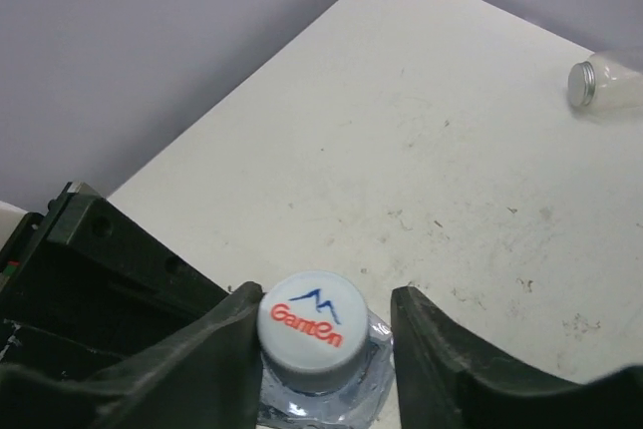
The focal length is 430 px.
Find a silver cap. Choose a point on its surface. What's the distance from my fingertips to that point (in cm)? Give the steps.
Where the fingertips would meet: pixel (329, 292), depth ≈ 14.9 cm
Silver cap: pixel (579, 80), depth ≈ 54.3 cm
Forward = object depth - fingertip depth = 54.3 - 14.9 = 39.4 cm
Right of the fingertips ≈ 31.0 cm
Down from the fingertips ≈ -21.9 cm
Straight-line distance = sqrt(forward^2 + right^2 + down^2) = sqrt(39.4^2 + 31.0^2 + (-21.9)^2) = 54.7 cm
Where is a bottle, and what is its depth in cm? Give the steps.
Position in the image: (641, 75)
Edges: (629, 48), (637, 106)
Apparent size = sqrt((637 - 629)^2 + (106 - 48)^2) = 59 px
Actual size ≈ 7.2 cm
Depth = focal length * actual size / apparent size = 430 * 7.2 / 59 = 52.5 cm
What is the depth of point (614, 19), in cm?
56.8
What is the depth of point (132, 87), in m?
0.60
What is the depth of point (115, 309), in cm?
16.9
